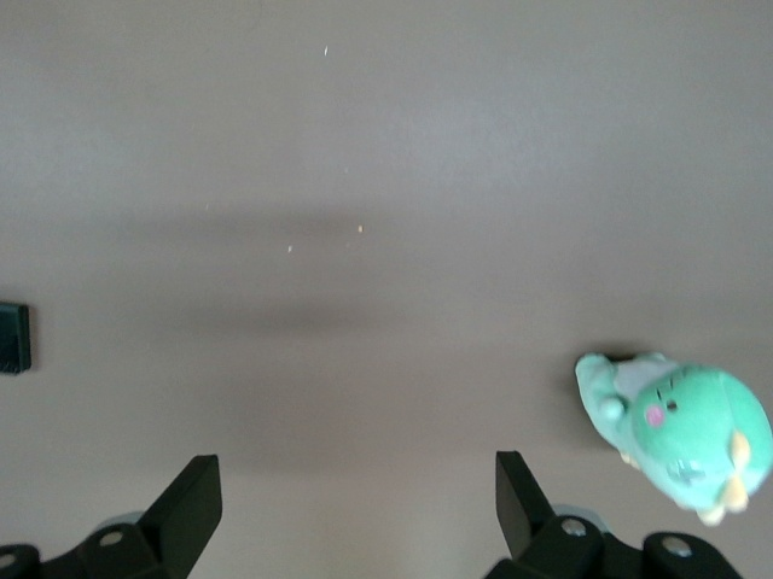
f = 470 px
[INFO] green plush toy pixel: 681,432
